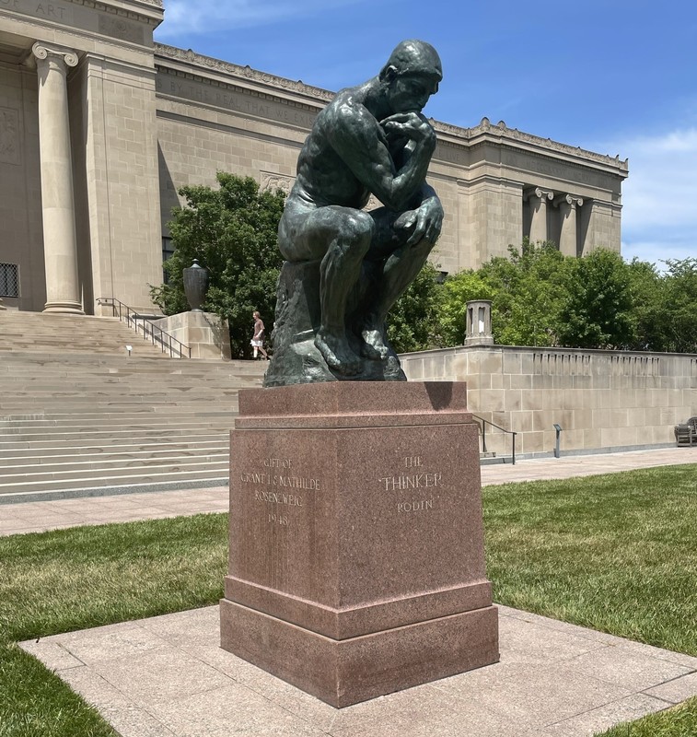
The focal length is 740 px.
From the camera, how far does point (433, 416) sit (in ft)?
15.7

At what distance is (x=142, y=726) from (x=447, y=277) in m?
43.1

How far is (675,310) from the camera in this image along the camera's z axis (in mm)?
38656

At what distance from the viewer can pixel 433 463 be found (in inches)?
187

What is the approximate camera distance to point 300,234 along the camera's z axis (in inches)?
202

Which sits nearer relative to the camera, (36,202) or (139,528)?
(139,528)

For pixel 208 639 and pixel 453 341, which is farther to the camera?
pixel 453 341

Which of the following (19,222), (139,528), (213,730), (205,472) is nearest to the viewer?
(213,730)

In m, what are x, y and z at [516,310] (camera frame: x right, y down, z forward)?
(8.60, -2.95, 37.94)

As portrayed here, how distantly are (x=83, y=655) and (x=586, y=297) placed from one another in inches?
1322

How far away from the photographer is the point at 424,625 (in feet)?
15.0

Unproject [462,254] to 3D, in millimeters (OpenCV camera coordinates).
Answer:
(8550, -8516, 55375)

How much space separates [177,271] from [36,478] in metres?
18.6

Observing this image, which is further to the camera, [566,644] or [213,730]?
[566,644]

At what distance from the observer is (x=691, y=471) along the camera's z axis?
1603cm

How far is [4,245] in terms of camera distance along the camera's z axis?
3434 cm

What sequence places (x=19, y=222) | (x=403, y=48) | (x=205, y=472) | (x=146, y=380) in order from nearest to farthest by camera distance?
(x=403, y=48) < (x=205, y=472) < (x=146, y=380) < (x=19, y=222)

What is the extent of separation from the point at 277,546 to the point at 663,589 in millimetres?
3721

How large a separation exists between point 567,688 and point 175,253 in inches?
1148

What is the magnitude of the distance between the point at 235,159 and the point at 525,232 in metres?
25.4

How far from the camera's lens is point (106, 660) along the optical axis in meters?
5.01

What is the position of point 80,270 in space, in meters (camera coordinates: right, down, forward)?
(-12.77, -4.67, 35.25)

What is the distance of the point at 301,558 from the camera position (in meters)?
4.58
